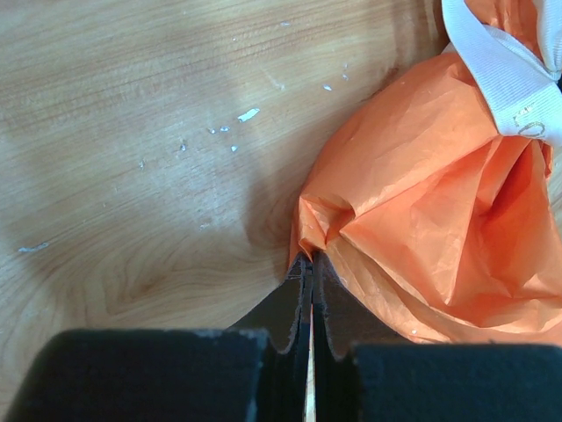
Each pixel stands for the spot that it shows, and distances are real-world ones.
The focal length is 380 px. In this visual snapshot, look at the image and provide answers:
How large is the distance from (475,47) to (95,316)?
166 mm

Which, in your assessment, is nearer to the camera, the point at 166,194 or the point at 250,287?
the point at 166,194

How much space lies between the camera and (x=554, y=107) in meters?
0.136

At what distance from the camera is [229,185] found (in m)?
0.140

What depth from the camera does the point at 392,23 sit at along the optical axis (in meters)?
0.170

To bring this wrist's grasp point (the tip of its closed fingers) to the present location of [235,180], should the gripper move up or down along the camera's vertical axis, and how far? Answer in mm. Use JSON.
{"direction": "up", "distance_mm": 30}

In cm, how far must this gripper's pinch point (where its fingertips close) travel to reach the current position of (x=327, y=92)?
6.9

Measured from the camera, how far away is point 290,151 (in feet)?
0.495

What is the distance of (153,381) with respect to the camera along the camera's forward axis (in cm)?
3.1

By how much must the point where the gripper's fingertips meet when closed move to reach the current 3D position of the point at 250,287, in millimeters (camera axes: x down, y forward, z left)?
(11, 1, 24)

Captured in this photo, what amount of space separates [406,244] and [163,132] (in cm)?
9.3

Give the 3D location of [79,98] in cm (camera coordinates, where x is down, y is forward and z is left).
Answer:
(-3.2, 11.4, 5.8)

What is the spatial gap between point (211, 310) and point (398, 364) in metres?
0.120

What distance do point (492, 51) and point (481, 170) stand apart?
4.7cm

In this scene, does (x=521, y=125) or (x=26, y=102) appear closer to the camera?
(x=26, y=102)

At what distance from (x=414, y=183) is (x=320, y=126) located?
0.154ft

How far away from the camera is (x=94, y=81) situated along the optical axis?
0.378ft

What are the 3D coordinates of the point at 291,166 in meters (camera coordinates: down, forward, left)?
(-0.018, 0.152, -0.004)

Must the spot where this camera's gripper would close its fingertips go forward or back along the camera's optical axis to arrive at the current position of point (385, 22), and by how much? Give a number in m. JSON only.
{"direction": "forward", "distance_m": 0.019}

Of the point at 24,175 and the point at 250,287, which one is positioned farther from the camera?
the point at 250,287

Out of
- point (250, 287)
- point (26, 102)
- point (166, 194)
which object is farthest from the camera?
point (250, 287)

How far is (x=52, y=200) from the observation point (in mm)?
114

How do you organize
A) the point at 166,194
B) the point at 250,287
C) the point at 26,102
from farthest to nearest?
the point at 250,287, the point at 166,194, the point at 26,102

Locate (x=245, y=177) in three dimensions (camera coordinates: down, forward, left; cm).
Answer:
(-1.3, 14.3, 1.3)

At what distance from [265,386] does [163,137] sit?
4.19 inches

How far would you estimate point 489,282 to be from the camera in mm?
151

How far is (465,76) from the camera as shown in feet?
0.457
